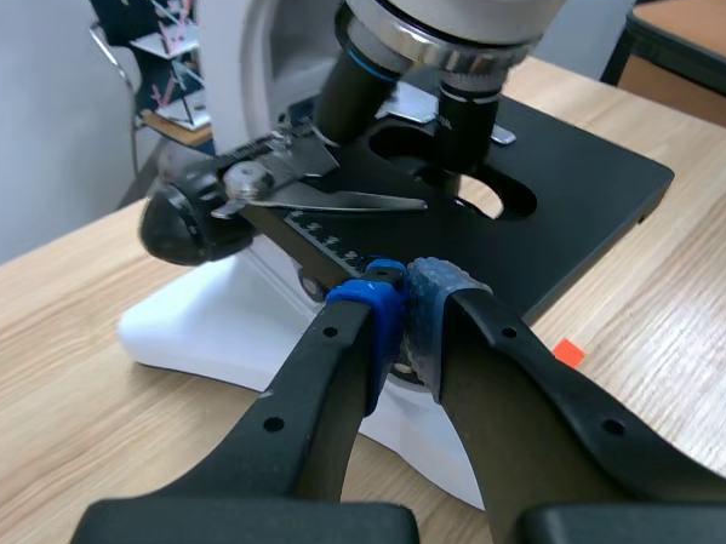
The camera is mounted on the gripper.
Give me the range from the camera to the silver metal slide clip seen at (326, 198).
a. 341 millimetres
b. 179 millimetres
b.
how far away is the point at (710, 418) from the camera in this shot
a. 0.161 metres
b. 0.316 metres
b.
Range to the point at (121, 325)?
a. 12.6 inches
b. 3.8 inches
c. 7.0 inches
a.
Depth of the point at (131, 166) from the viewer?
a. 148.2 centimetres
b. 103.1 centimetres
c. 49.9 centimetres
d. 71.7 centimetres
a.
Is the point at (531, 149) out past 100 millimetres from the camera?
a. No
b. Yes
b.
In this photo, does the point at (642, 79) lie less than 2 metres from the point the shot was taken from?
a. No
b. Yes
b.
